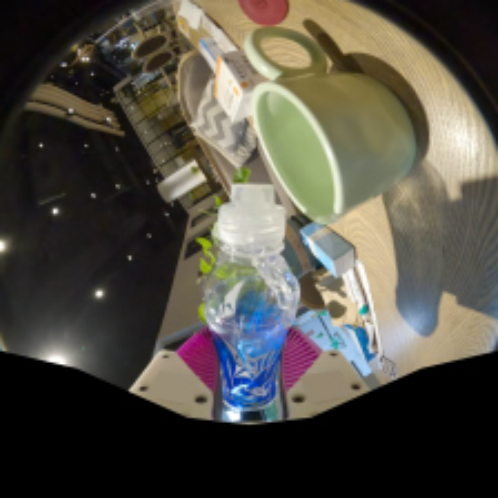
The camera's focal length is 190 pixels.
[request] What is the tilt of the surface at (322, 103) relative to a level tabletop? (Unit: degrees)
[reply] 88 deg.
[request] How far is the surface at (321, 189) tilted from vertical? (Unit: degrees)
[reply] 7 deg.
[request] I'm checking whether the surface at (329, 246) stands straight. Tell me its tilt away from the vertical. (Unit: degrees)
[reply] 3 deg.
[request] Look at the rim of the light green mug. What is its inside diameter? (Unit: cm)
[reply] 9.8 centimeters.
